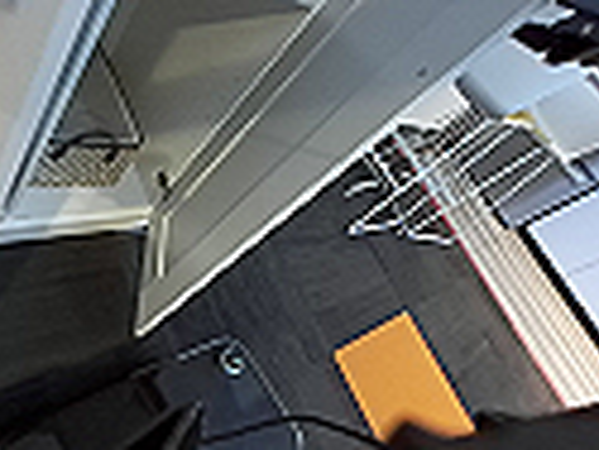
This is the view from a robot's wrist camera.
Question: What's the camera depth reading for the floor at x=342, y=299 in feet? Leave out the unit.
Answer: 5.8

Question: Guess how far the point at x=174, y=337 is from the lens. Use feet. Leave out the unit.
Answer: 3.8

Question: Depth estimate for the point at x=294, y=399, please. Use feet. Leave out the unit.
Answer: 4.4

Question: How much farther into the scene does the point at x=380, y=418 lie than the point at x=232, y=394 in feet? Leave out the unit.
Answer: 2.1

Question: Does the point at x=548, y=385 fall at a range of less than 16 feet from the camera? Yes or no?
Answer: Yes

